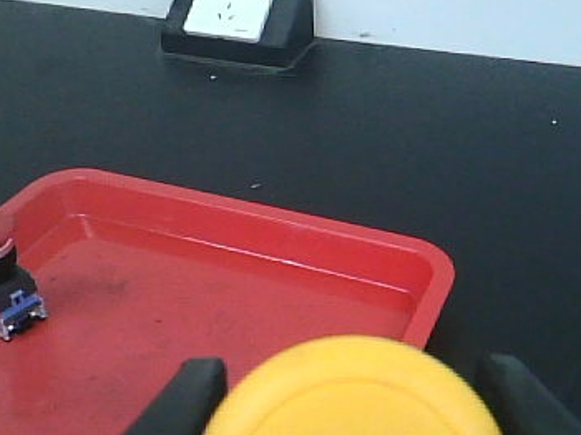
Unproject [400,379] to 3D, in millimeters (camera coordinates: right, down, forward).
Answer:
(13, 19, 97)

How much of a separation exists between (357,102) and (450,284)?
1.061ft

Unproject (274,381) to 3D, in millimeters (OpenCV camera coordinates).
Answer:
(-2, 20, 98)

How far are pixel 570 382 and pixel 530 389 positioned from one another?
0.417 metres

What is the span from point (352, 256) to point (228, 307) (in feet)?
0.302

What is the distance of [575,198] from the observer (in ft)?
2.111

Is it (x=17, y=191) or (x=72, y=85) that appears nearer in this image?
(x=17, y=191)

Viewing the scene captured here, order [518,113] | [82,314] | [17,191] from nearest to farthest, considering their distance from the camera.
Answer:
[82,314]
[17,191]
[518,113]

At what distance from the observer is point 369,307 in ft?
1.802

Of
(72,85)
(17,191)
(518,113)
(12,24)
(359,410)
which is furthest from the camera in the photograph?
(12,24)

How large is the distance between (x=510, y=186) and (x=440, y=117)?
0.425 feet

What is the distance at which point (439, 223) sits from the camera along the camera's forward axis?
626 mm

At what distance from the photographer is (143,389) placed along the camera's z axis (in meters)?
0.499

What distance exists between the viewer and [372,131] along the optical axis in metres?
0.748

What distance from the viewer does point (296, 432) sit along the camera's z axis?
0.305 feet

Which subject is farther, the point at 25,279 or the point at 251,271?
the point at 251,271

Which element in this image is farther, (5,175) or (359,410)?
(5,175)

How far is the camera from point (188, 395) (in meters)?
0.100

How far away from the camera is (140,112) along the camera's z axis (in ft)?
2.641

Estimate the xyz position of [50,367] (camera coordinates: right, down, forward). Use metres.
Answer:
(-0.146, 0.092, 0.518)

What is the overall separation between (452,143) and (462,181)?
2.46 inches

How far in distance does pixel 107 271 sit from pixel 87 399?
122mm

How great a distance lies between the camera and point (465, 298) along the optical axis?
55.3 centimetres
